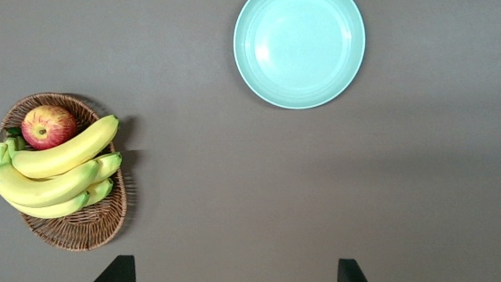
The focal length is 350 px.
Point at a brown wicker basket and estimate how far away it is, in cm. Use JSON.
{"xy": [92, 226], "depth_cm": 62.1}
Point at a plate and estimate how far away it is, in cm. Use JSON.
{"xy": [300, 39], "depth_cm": 54.1}
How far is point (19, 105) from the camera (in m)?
0.561
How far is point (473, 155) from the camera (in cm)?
56.1
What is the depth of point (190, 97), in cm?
57.3
